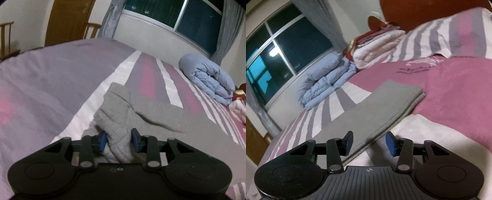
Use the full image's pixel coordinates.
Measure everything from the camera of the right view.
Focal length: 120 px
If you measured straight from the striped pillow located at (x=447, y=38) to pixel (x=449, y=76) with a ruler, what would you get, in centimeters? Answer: 19.1
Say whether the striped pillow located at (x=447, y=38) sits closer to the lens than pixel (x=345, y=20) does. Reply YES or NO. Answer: YES
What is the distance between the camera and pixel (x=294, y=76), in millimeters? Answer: 1482
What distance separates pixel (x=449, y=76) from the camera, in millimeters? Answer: 212
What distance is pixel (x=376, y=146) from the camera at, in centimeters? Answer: 17.4
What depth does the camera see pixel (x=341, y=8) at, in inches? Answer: 56.8
